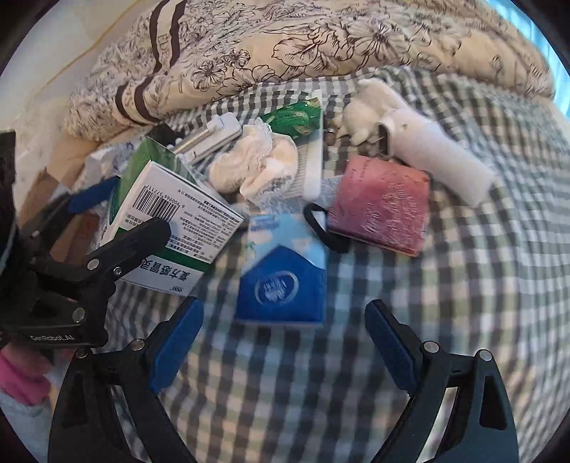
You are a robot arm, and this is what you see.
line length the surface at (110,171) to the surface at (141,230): 9.6 inches.
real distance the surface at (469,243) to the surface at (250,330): 6.0 inches.
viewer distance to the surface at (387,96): 5.6 inches.
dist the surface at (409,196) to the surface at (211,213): 5.2 inches.
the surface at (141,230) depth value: 3.7 inches.
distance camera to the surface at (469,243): 4.1 inches.
